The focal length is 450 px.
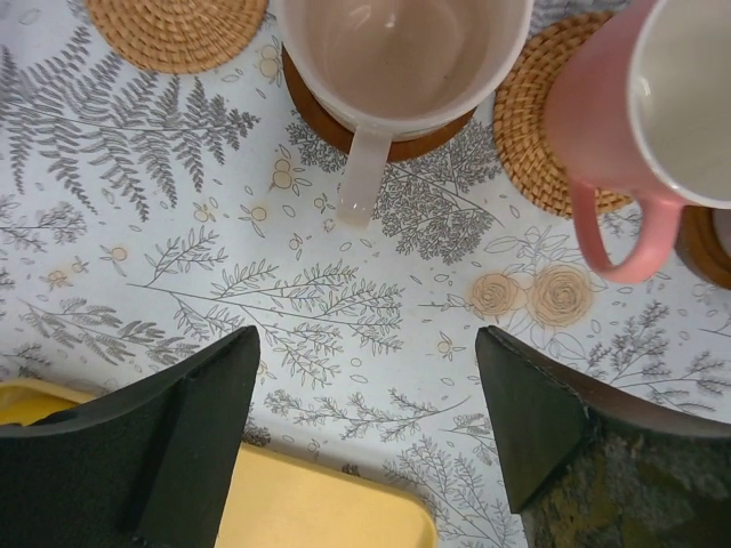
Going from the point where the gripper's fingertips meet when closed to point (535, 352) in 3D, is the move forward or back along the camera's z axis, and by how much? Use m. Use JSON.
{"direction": "back", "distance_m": 0.036}

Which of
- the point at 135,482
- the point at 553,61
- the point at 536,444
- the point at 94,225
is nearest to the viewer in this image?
the point at 135,482

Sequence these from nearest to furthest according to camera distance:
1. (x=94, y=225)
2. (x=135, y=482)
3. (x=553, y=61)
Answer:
(x=135, y=482), (x=553, y=61), (x=94, y=225)

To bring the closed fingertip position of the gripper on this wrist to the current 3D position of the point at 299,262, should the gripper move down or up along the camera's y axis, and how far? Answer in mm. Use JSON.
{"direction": "up", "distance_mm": 29}

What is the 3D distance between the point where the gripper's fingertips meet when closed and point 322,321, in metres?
0.127

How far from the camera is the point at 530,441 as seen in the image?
0.100 metres

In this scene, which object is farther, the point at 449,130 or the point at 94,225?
the point at 94,225

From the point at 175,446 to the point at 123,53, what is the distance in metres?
0.232

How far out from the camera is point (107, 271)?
0.871 feet

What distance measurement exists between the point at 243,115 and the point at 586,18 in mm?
190

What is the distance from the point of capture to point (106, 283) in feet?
0.877

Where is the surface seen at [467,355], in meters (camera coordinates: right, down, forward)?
(0.061, 0.047, 0.278)

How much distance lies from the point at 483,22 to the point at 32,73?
23.8 cm

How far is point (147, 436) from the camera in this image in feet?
0.249

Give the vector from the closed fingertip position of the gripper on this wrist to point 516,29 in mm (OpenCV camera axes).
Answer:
(51, -104, 2)

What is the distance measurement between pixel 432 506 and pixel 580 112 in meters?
0.258

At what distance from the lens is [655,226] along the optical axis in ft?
0.537

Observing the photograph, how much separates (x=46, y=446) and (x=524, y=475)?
0.309 feet

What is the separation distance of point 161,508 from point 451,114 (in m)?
0.140

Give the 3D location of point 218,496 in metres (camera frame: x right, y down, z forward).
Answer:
(-0.038, 0.054, 0.111)

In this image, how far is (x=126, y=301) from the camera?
27.0 centimetres

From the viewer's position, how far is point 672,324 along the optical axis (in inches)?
10.76

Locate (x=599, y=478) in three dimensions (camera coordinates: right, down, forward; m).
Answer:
(0.036, 0.032, 0.070)

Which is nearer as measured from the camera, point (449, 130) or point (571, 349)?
point (449, 130)

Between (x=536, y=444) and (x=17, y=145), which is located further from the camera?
(x=17, y=145)

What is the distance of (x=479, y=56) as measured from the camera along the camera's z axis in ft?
0.616

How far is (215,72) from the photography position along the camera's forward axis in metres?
0.241
